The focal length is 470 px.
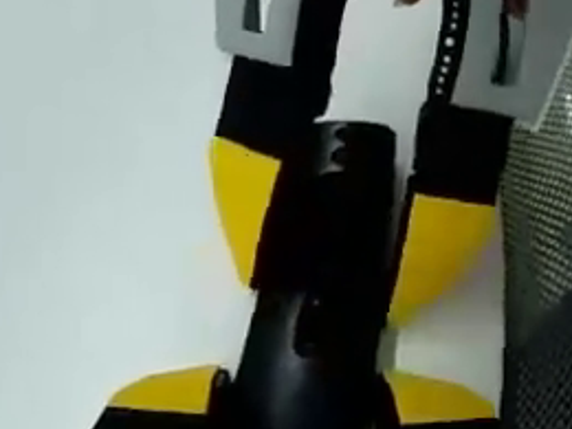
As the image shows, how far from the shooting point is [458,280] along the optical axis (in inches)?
6.16

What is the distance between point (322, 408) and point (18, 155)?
17.5 centimetres

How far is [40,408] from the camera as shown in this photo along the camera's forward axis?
0.420ft

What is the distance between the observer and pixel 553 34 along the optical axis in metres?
0.089

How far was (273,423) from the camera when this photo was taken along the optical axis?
11.2 cm

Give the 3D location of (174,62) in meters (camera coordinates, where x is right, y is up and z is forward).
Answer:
(-0.060, 0.079, 0.233)

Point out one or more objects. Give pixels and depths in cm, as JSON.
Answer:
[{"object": "remote control", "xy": [306, 366], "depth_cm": 12.2}]

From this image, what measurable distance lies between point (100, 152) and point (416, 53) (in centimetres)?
17.1

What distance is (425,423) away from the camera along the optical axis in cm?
8.5

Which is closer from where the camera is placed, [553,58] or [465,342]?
[553,58]

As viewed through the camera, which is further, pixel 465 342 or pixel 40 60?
pixel 40 60

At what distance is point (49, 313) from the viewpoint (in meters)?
0.149

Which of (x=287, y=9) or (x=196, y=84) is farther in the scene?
(x=196, y=84)

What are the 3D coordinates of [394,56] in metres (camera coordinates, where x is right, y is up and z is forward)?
(0.059, 0.084, 0.234)

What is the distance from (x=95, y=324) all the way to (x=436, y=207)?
0.116 metres

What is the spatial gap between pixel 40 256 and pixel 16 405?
0.060m

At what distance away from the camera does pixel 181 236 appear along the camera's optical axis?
6.67 inches

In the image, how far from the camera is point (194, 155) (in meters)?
0.194
